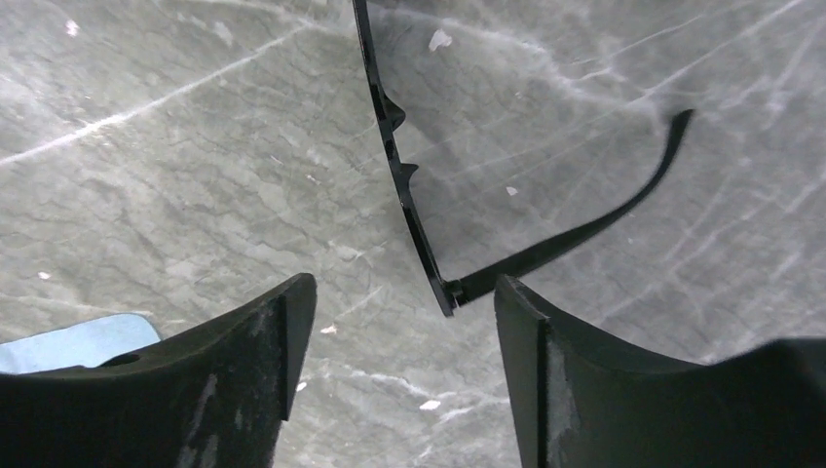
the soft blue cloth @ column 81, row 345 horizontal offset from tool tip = left by 160 mm
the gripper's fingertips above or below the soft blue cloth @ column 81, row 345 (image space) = above
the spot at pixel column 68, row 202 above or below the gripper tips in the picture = above
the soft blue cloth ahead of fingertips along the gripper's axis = 7 mm
